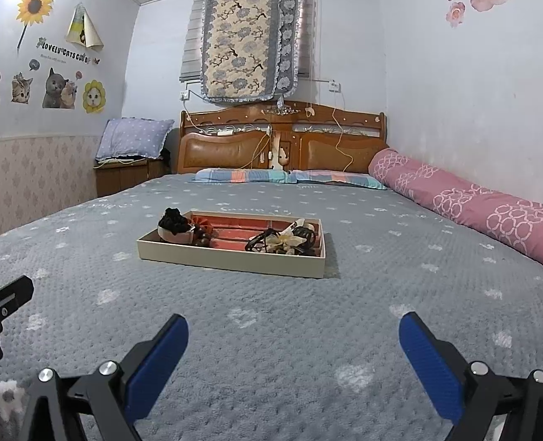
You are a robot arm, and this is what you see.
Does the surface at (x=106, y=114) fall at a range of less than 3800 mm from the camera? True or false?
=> true
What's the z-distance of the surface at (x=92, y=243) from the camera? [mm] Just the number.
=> 478
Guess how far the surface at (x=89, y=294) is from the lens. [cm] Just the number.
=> 29
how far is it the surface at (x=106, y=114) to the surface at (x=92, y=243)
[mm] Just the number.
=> 2085
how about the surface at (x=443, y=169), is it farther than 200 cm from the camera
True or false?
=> false
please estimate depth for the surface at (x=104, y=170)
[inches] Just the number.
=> 72
